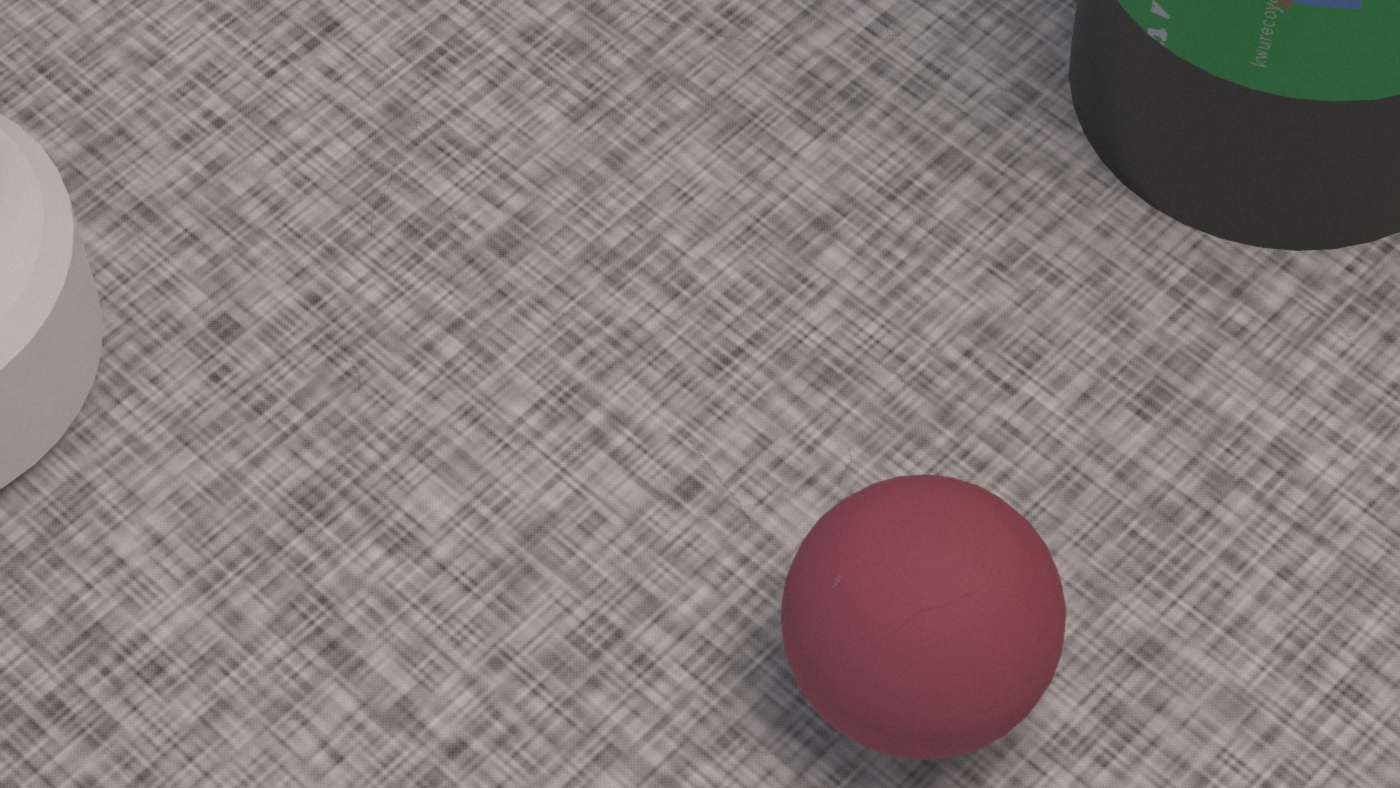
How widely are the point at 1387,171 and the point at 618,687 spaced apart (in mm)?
155

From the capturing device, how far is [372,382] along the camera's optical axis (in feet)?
1.690

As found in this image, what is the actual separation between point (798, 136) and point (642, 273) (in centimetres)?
4.0

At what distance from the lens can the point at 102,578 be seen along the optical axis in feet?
1.621

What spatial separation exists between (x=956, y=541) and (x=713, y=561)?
6.0 centimetres

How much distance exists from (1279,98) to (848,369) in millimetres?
83

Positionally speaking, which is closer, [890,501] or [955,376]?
[890,501]

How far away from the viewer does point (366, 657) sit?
48.5 centimetres

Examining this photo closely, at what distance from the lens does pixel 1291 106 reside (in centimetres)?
49.7

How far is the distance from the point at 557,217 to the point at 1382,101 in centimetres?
14.1

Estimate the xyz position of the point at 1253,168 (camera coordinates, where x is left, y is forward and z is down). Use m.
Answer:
(-0.092, 0.512, -0.038)

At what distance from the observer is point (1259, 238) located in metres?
0.526

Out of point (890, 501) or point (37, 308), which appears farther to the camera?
point (37, 308)

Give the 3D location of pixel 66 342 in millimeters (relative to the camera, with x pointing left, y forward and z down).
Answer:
(102, 495, -8)

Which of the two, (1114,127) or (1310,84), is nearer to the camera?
(1310,84)

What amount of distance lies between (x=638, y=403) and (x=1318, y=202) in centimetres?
11.9

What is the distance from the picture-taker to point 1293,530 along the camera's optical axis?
496mm

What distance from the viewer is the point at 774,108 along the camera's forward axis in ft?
1.795

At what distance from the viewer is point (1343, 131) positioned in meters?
0.501

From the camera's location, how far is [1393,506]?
49.8 centimetres

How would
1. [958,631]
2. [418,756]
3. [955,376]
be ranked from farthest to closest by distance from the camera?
[955,376] → [418,756] → [958,631]

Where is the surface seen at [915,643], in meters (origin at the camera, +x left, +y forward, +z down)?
(-0.031, 0.442, 0.036)

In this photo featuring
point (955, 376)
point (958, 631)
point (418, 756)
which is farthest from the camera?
point (955, 376)
